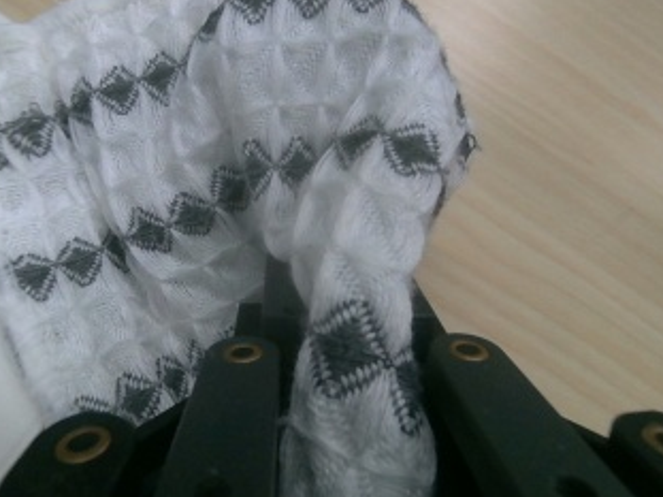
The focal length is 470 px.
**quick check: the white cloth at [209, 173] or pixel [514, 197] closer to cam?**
the white cloth at [209, 173]

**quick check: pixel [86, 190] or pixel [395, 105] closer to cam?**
pixel [395, 105]

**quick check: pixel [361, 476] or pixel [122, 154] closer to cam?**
pixel [361, 476]

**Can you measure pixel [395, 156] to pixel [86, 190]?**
7.1 cm

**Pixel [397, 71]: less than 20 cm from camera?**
yes

